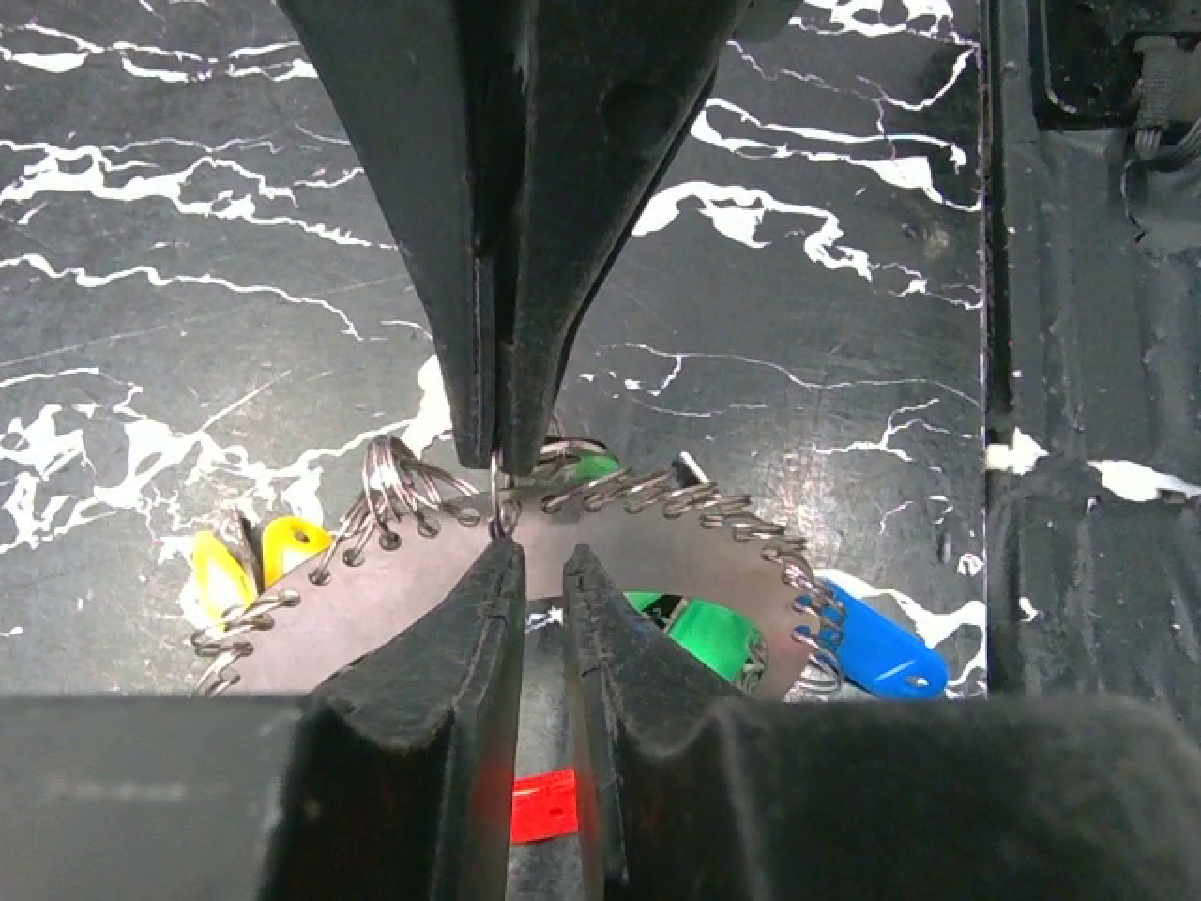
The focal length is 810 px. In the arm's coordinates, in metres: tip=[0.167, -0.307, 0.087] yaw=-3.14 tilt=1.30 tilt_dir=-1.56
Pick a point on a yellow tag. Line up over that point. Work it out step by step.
Yellow tag: pixel (289, 535)
Going straight down, the gripper lands at: (542, 568)
Gap right in the image ~ -0.070 m
Gap up in the image ~ 0.025 m
Image right, in the arm's axes = (cos(yaw), sin(yaw)) = (cos(-3.14), sin(-3.14)) = (-1.000, -0.002)
Image up, in the arm's axes = (-sin(yaw), cos(yaw)) = (0.002, -1.000)
Move = gap right * image right + gap up * image up = -0.070 * (-1.000, -0.002) + 0.025 * (0.002, -1.000) = (0.070, -0.025) m
Goal = tip + move = (0.167, -0.307) + (0.070, -0.025) = (0.237, -0.332) m
Length of the move = sqrt(0.070**2 + (-0.025)**2) = 0.074 m
Lined up to begin with (within 0.02 m)? 0.074 >= 0.02, so no
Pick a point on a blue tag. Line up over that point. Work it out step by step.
Blue tag: pixel (892, 665)
Going straight down, the gripper lands at: (542, 568)
Gap right in the image ~ 0.085 m
Gap up in the image ~ -0.010 m
Image right, in the arm's axes = (cos(yaw), sin(yaw)) = (cos(-3.14), sin(-3.14)) = (-1.000, -0.002)
Image up, in the arm's axes = (-sin(yaw), cos(yaw)) = (0.002, -1.000)
Move = gap right * image right + gap up * image up = 0.085 * (-1.000, -0.002) + (-0.010) * (0.002, -1.000) = (-0.085, 0.010) m
Goal = tip + move = (0.167, -0.307) + (-0.085, 0.010) = (0.082, -0.297) m
Length of the move = sqrt((-0.085)**2 + 0.010**2) = 0.086 m
Lined up to begin with (within 0.02 m)? 0.086 >= 0.02, so no
